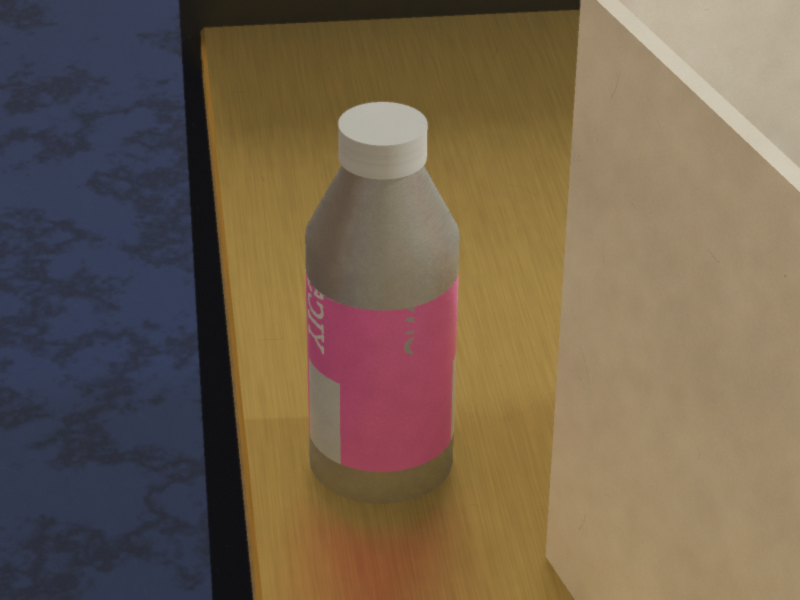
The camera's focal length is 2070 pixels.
The depth of the bottle at pixel x=381, y=314 is 70.5 cm.
The camera sees pixel x=645, y=36 at a depth of 57.9 cm.
From the viewpoint of this photo, pixel x=108, y=91 is 236.0 cm away.
The camera depth at pixel x=270, y=424 is 79.1 cm.
As the crow flies, pixel x=683, y=592 to the bottle at pixel x=381, y=314 is 14.9 cm.
The distance separating pixel x=108, y=91 and pixel x=11, y=540 is roughly 78.3 cm.
